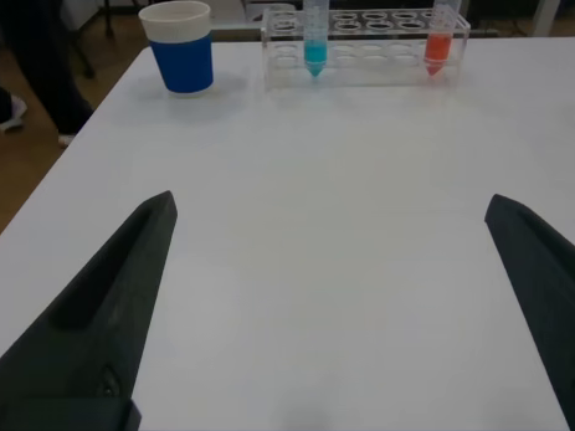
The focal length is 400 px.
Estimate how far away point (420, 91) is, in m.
0.489
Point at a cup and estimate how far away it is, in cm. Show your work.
Position in the image: (175, 20)
Edges: (152, 49), (210, 47)
Apparent size = sqrt((210 - 152)^2 + (49 - 47)^2) = 58 px
Real size: about 6.4 cm
Distance = focal length * real size / apparent size = 400 * 6.4 / 58 = 44.1 cm
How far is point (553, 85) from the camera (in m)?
0.498
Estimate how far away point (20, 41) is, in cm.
131.8
